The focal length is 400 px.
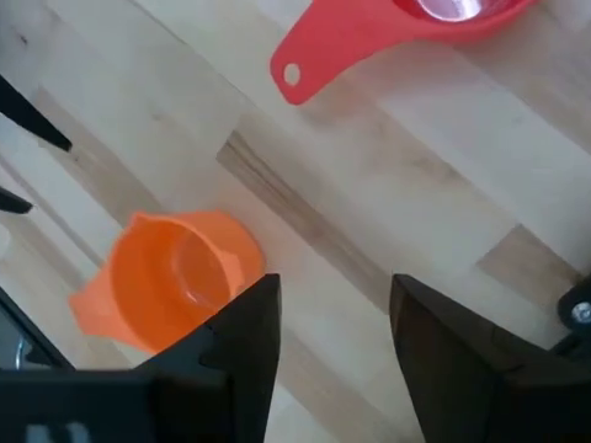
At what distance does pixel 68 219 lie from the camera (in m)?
0.313

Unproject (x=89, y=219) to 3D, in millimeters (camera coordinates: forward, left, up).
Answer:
(305, 157, 1)

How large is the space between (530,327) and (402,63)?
0.154 metres

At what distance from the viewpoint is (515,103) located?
19.3 cm

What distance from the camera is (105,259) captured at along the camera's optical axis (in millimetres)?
307

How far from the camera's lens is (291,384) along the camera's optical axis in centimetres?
26.7

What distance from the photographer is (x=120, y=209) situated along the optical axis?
29.3 centimetres

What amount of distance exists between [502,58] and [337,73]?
83 mm

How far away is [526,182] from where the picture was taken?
19.7cm

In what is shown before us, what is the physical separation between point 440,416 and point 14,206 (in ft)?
0.494

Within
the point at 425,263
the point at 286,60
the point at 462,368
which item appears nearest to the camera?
the point at 462,368

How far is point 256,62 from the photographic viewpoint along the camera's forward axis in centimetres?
23.7

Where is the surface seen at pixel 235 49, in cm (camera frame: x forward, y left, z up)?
(24.0, 3.6, 10.3)

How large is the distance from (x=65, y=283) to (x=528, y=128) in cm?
34.4

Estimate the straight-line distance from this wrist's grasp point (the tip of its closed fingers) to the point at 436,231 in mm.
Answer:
127

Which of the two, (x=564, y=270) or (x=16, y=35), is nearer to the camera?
(x=564, y=270)

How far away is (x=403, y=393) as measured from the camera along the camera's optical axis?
24.0cm

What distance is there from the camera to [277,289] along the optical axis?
99 millimetres

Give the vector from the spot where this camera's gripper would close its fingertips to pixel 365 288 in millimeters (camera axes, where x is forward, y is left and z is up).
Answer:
(129, -30, -20)

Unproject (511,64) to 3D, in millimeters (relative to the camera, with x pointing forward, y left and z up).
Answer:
(191, -104, 76)

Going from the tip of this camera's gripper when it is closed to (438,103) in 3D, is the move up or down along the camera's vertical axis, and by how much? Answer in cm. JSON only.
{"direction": "up", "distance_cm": 8.0}

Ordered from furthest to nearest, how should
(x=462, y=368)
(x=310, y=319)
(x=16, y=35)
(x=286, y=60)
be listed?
1. (x=16, y=35)
2. (x=310, y=319)
3. (x=286, y=60)
4. (x=462, y=368)

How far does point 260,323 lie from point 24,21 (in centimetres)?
33.5

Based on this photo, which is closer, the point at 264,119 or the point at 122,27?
the point at 264,119

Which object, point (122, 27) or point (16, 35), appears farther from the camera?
point (16, 35)

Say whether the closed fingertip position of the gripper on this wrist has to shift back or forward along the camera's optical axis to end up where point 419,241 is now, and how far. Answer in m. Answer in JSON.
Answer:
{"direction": "forward", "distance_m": 0.113}

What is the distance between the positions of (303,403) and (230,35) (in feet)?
0.784
